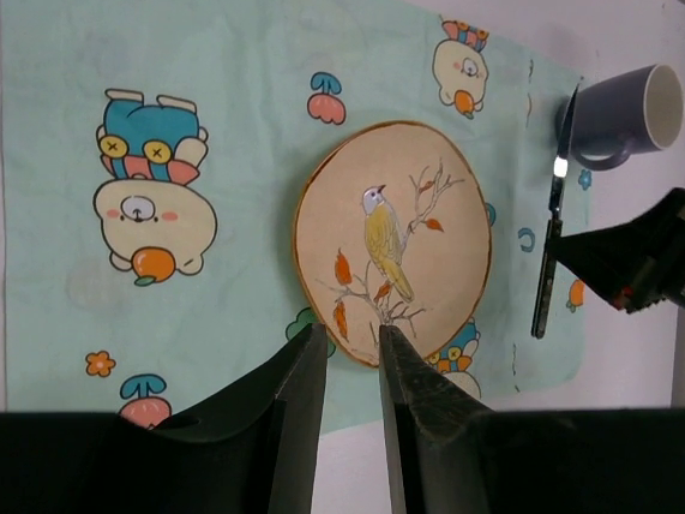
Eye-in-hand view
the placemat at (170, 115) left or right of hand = left
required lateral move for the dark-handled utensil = right
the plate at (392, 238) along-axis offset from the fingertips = 19.4 centimetres
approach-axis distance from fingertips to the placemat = 18.8 centimetres
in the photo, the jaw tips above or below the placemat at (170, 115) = below
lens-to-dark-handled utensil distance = 49.6 centimetres
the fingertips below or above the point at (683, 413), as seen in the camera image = above
